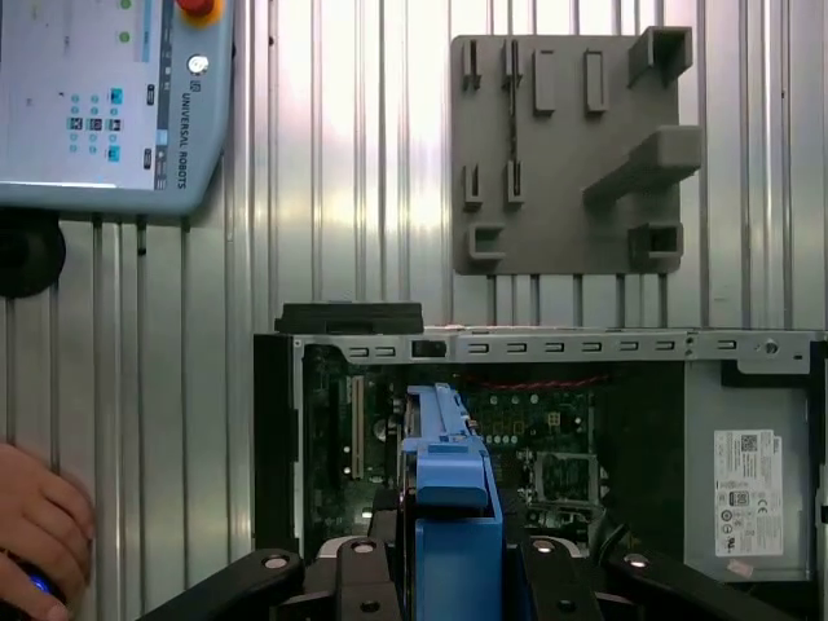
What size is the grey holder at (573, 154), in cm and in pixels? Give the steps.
Actual size ≈ 21.6 cm
Edge pixels: (576, 36), (578, 271)
Apparent size = √((578 - 576)² + (271 - 36)²) = 235 px
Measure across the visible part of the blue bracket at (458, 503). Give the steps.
Actual size ≈ 2.1 cm
Edge pixels: (419, 506), (499, 500)
Apparent size = √((499 - 419)² + (506 - 500)²) = 80 px
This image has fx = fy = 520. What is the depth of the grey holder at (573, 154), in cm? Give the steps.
Depth = focal length × actual size / apparent size = 520 × 21.6 / 235 = 47.8 cm
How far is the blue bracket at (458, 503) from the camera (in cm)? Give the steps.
Depth = focal length × actual size / apparent size = 520 × 2.1 / 80 = 13.7 cm
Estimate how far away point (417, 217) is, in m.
0.473
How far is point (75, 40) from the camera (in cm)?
43.7
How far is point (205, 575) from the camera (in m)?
0.466
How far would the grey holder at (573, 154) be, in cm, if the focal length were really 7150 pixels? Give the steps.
Depth = focal length × actual size / apparent size = 7150 × 21.6 / 235 = 657.2 cm
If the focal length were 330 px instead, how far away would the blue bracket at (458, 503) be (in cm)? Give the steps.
Depth = focal length × actual size / apparent size = 330 × 2.1 / 80 = 8.7 cm
